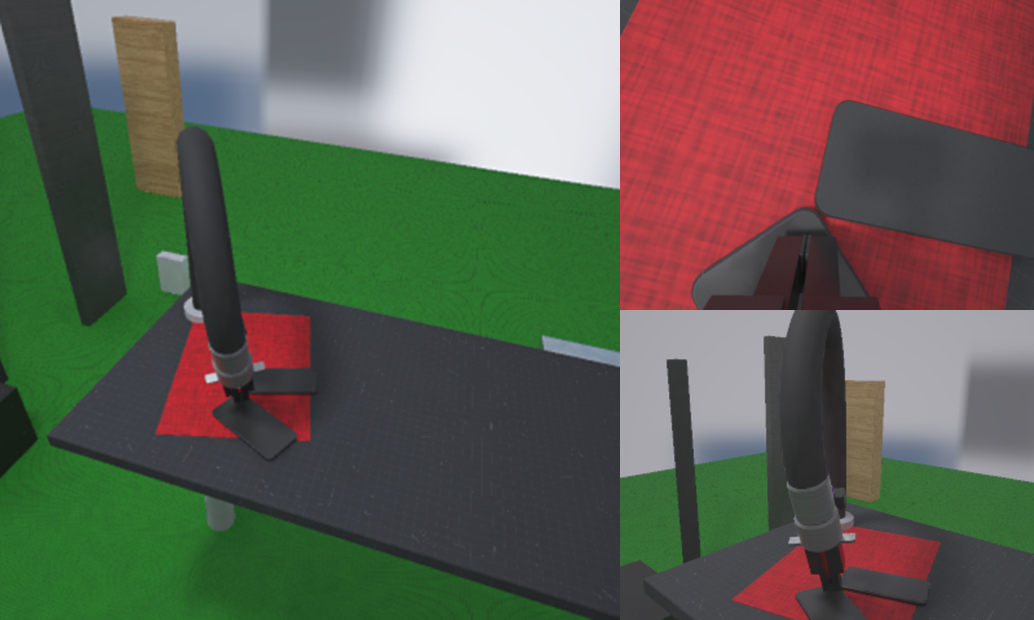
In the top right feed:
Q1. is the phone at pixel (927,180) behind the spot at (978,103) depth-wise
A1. No.

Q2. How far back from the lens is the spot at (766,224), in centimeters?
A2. About 12.7 cm.

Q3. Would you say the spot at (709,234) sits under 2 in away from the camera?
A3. No.

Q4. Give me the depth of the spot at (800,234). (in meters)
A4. About 0.120 m.

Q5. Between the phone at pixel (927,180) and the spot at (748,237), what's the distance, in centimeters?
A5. About 10.6 cm.

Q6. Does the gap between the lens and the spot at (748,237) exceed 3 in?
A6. Yes.

